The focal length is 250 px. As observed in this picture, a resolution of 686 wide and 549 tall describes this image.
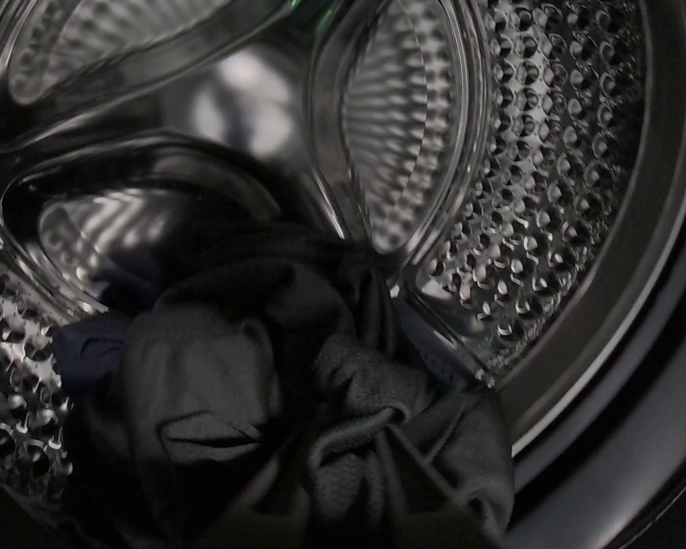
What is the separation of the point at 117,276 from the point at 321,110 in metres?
0.22

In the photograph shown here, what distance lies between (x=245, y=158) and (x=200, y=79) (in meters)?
0.06

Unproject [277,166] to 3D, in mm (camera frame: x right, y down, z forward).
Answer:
(-49, -81, 177)

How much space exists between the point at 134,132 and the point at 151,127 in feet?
0.04

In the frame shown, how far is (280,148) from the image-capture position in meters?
0.17

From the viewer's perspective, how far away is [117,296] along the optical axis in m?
0.19

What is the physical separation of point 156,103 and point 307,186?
4.86 inches

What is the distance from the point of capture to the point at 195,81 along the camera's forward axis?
0.12 meters

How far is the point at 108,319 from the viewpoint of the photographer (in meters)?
0.17

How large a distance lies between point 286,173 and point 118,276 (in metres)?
0.18

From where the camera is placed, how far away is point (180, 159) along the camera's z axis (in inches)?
5.94

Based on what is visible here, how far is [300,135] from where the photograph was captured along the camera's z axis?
170mm

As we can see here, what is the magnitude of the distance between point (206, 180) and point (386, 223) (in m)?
0.17

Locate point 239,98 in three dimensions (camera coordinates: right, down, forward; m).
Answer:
(-0.068, -0.118, 0.141)

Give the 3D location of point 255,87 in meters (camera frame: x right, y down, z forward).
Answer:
(-0.057, -0.125, 0.141)

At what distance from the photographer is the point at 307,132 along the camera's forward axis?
0.17m

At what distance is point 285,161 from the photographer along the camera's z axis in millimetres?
177

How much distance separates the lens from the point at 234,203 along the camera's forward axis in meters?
0.17
